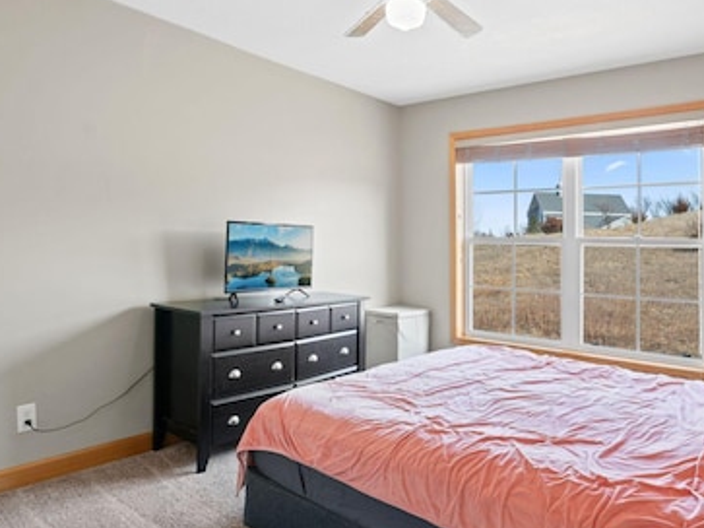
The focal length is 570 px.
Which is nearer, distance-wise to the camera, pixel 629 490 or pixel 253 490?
pixel 629 490

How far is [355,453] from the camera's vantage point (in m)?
2.00

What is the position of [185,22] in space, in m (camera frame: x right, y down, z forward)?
(-0.98, -1.42, 3.34)

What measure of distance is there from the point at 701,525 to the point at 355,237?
11.8 feet

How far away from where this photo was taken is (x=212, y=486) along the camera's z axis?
2.89m

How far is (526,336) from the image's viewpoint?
4.63 metres

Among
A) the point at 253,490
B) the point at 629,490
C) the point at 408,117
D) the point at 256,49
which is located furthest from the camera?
the point at 408,117

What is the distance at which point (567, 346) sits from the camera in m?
4.40

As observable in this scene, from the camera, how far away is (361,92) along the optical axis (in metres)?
4.80

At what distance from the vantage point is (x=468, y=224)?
4.97 m

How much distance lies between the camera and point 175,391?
328cm

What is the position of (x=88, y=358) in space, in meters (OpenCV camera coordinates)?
(-1.43, 0.51, 3.08)

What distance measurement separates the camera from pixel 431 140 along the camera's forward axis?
16.6 ft

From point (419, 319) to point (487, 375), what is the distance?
2.06 meters

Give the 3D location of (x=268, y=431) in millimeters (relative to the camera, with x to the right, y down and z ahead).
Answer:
(-339, 678, 2312)

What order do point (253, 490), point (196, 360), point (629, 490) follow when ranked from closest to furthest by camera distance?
point (629, 490), point (253, 490), point (196, 360)

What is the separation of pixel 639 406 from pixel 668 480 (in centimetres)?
79

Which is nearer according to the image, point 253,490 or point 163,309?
point 253,490

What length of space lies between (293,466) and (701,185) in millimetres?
3334

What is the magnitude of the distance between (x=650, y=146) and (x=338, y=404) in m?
3.06

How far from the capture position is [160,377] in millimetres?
3373

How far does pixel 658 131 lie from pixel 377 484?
331 centimetres

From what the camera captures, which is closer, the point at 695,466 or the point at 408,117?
the point at 695,466
